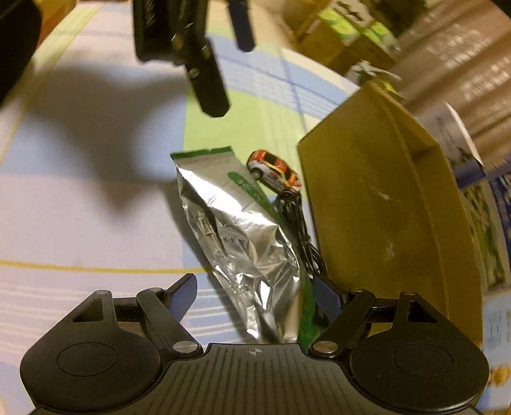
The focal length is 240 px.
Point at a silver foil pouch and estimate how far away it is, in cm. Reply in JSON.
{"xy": [233, 219], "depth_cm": 14.8}
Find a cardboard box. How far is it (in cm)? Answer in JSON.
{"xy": [392, 228], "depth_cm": 16.4}
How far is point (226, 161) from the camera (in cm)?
17.2
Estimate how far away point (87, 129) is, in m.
0.15
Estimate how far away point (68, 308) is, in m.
0.11
